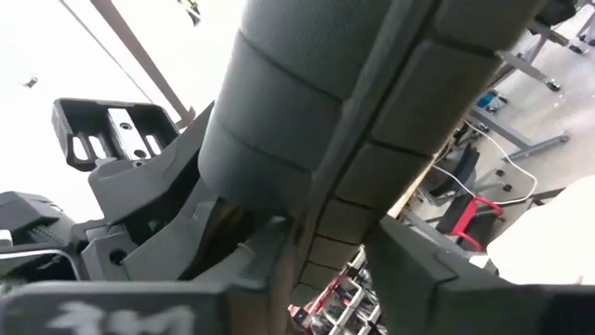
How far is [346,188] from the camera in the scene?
8.3cm

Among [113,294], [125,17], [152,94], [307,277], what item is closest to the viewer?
[113,294]

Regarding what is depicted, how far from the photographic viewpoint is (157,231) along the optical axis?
0.122 meters

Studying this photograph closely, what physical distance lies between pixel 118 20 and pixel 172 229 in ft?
4.505

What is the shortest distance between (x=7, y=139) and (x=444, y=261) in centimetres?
267.3

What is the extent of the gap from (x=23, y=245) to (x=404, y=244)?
200 millimetres

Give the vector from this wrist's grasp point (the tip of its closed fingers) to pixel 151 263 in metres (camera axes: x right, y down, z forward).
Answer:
(-0.065, 0.017, 0.001)

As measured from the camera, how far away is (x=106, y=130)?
0.151 meters

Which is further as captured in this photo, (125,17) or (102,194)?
(125,17)

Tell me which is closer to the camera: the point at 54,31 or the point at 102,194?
the point at 102,194

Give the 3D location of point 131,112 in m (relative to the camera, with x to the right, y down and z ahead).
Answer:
(-0.091, -0.031, 0.163)

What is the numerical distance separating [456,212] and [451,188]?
0.208m

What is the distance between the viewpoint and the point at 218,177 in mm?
91

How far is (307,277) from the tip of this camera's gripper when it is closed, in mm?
25

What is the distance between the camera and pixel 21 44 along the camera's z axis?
167.9cm

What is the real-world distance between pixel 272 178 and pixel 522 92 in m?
4.816

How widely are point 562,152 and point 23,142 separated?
397.9 cm

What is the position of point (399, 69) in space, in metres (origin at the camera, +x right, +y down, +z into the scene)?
(0.021, -0.020, 0.062)

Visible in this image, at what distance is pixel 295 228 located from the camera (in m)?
0.091

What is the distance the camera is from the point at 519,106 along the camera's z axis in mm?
3668

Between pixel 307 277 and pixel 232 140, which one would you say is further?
pixel 307 277

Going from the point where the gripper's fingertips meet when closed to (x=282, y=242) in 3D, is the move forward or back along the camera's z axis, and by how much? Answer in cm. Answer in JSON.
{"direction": "back", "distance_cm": 3.2}

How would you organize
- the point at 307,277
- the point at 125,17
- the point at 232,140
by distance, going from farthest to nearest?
the point at 125,17, the point at 307,277, the point at 232,140

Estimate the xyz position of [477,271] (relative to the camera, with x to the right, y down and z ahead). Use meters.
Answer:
(0.037, 0.021, 0.062)

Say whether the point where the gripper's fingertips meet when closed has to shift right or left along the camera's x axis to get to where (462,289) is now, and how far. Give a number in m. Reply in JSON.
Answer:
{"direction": "right", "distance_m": 0.019}

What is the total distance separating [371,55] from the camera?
0.199ft

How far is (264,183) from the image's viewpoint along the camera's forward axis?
0.086 metres
